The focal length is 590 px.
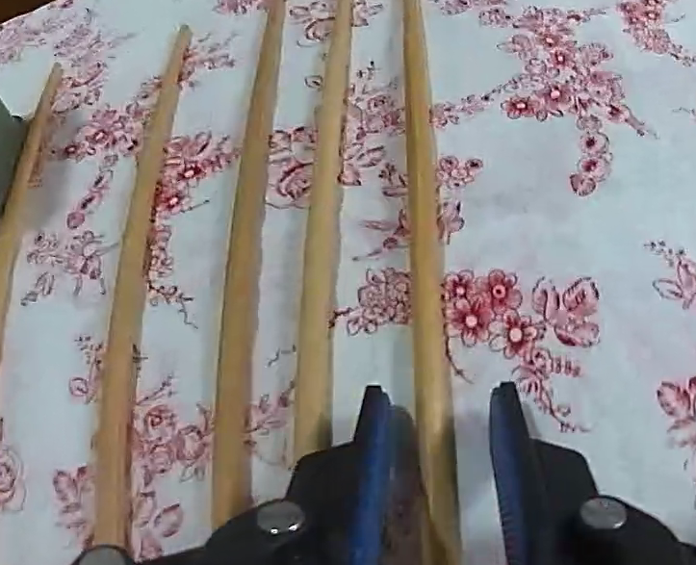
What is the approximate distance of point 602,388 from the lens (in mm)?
128

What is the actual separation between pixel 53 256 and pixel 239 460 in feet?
0.329

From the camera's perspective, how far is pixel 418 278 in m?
0.150

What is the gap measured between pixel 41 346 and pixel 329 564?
0.420 ft

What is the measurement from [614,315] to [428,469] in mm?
60

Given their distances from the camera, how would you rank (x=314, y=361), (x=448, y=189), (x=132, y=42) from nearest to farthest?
(x=314, y=361) < (x=448, y=189) < (x=132, y=42)

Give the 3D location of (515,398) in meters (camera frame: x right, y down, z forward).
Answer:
(0.033, 0.023, 0.112)

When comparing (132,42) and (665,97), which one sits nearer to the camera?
(665,97)

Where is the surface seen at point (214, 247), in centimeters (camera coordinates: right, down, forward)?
(-3.9, -1.0, 17.1)

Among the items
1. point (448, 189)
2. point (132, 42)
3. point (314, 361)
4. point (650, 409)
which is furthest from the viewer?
point (132, 42)

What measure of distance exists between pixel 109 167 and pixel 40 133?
5.2 cm

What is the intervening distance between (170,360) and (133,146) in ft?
0.297

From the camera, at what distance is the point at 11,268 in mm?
182

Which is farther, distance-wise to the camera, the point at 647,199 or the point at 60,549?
the point at 647,199

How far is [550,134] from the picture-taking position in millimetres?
172

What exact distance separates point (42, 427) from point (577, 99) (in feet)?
0.635

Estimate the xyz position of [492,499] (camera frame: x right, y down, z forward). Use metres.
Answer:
(0.030, 0.048, 0.120)

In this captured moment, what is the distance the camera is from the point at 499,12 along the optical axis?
21.0 centimetres

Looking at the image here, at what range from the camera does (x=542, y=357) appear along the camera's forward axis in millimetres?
135

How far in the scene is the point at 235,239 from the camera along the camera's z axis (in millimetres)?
165

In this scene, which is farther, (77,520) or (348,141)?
(348,141)

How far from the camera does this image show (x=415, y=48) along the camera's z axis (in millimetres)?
200

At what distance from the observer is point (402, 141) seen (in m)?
0.180
